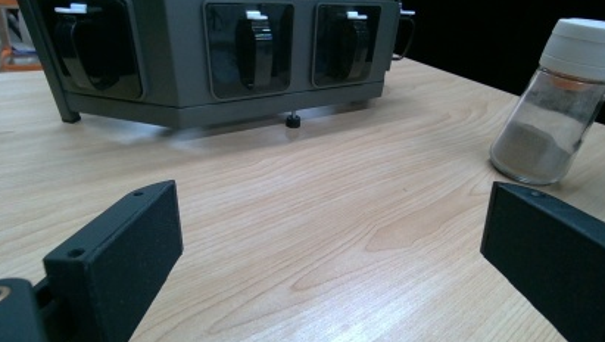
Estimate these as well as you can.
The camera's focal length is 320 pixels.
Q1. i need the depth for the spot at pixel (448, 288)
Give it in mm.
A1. 200 mm.

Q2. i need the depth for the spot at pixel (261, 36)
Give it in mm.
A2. 280 mm.

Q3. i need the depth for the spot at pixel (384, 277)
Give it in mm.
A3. 203 mm.

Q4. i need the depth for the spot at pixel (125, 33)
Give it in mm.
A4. 268 mm.

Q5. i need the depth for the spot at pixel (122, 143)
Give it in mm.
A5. 318 mm.

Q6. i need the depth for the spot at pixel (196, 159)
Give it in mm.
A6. 303 mm.

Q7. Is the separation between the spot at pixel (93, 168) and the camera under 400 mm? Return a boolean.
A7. true

